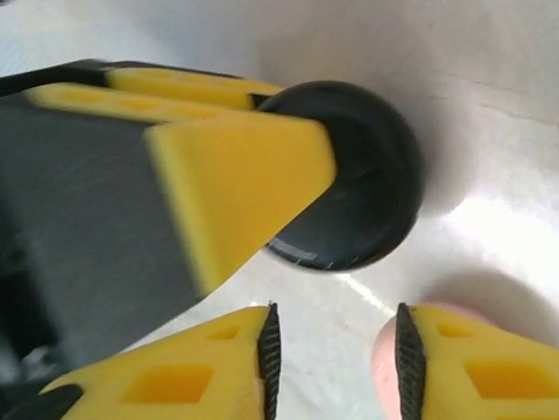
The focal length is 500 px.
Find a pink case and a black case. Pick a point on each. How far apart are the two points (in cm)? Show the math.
Pink case: at (383, 376), depth: about 13.8 cm
Black case: at (367, 174), depth: about 11.7 cm
Difference in the image plane: about 5.8 cm
Depth difference = 13.8 - 11.7 = 2.1 cm
Distance = sqrt(difference in the image plane^2 + depth difference^2) = sqrt(5.8^2 + 2.1^2) = 6.2 cm
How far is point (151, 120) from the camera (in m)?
0.094
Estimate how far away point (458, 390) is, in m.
0.060
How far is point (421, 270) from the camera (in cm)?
14.3
